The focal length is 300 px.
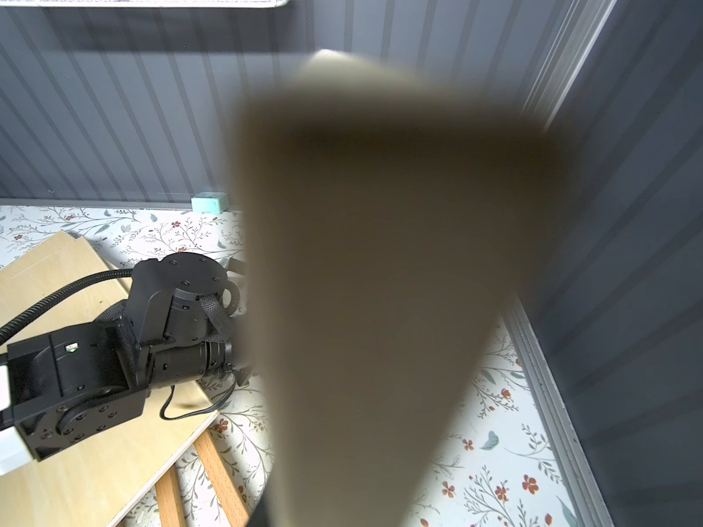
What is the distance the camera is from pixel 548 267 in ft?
1.63

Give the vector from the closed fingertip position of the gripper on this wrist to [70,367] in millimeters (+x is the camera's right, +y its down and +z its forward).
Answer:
(-197, 22, 102)

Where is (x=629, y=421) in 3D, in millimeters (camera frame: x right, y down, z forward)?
(310, 166, 366)

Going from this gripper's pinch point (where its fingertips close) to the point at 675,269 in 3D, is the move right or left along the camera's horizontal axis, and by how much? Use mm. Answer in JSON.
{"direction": "right", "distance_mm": 324}

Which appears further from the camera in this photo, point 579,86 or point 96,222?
point 96,222

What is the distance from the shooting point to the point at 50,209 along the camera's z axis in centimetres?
58.2

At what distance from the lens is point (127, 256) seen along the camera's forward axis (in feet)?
1.71

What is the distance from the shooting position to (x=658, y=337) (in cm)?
33.6

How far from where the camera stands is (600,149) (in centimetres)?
40.3

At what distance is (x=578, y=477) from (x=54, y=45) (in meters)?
0.95

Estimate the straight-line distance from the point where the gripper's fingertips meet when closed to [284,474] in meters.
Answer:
0.03

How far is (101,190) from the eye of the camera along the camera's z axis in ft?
2.01

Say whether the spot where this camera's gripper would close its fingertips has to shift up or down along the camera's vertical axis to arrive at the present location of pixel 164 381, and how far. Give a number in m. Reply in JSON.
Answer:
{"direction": "down", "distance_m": 0.044}

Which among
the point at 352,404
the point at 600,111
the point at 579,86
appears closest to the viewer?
the point at 352,404

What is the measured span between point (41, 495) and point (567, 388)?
64.0 cm

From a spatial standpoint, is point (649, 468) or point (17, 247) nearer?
point (649, 468)

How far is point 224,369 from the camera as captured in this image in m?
0.28

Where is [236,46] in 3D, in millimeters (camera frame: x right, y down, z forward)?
(-178, -312, 435)

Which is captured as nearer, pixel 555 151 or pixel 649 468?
pixel 649 468

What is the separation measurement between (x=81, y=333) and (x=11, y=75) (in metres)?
0.55

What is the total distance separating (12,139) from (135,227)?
11.26 inches

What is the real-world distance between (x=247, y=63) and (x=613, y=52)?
490 millimetres

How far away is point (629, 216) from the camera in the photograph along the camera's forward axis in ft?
1.20

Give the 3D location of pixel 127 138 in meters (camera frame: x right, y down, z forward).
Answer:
(-0.435, -0.227, 0.530)

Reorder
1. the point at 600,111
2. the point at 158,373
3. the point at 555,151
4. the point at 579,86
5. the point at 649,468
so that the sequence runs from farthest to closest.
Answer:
the point at 555,151 > the point at 579,86 > the point at 600,111 > the point at 649,468 > the point at 158,373

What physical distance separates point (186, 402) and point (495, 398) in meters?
0.39

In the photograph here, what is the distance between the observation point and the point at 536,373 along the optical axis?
463mm
